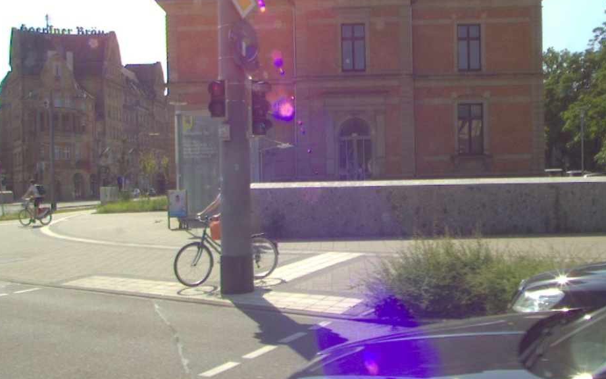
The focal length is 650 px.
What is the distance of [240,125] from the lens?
32.5 ft

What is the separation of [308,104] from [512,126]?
1083 centimetres

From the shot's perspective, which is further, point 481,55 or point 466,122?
point 466,122

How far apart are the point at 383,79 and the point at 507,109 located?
6.81 metres

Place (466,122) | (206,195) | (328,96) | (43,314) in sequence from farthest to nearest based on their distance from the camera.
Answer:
(466,122) > (328,96) > (206,195) > (43,314)

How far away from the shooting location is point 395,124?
3342 cm

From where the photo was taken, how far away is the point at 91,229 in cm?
2252

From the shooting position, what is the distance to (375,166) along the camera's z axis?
110ft

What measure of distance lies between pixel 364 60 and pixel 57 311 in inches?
1292

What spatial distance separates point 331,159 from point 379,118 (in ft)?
10.6

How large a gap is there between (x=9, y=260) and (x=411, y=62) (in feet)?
77.0

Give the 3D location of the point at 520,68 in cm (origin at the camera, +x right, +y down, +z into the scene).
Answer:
(1153, -615, 3378)

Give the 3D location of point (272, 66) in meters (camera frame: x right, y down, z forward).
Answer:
(-1.61, -6.28, 34.47)

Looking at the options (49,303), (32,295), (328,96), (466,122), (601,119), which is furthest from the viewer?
(601,119)

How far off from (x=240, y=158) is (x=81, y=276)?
4.56m

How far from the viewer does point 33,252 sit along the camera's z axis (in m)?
16.4

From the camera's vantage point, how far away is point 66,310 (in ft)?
29.3

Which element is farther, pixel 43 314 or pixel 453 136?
pixel 453 136

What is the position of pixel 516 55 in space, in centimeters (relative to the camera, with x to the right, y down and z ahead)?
(1129, -680, 3380)

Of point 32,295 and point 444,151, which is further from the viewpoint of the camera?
point 444,151

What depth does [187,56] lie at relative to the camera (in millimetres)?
34751

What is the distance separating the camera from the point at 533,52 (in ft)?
111

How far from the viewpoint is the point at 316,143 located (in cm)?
3364
